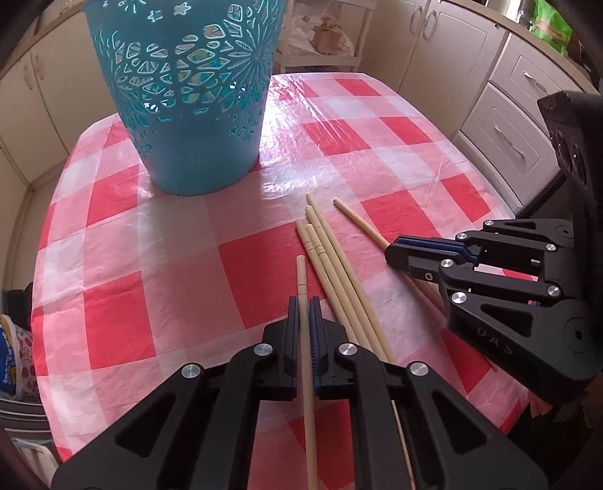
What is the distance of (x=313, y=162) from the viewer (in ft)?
0.63

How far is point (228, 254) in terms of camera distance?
0.462 ft

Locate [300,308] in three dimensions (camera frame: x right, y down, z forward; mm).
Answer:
(0, 35, 126)

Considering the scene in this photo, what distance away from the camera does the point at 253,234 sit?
0.15 meters

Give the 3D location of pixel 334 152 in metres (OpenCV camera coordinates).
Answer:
(0.032, -0.085, 0.202)

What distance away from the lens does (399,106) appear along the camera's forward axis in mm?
279

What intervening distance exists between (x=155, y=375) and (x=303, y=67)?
95.2 cm

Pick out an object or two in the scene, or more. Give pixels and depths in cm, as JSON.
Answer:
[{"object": "teal cut-out basket", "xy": [188, 94], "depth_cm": 8.7}]

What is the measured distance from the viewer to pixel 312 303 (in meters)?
0.12

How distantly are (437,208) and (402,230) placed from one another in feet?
0.18

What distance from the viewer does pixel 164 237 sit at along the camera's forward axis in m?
0.14

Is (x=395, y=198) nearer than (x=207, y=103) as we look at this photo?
No

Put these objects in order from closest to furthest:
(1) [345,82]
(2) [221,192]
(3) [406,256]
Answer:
1. (3) [406,256]
2. (2) [221,192]
3. (1) [345,82]

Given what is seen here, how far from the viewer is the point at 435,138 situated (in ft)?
0.82

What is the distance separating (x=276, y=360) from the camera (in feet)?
0.25

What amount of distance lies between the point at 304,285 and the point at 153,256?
0.10m

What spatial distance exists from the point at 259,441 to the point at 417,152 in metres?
0.29
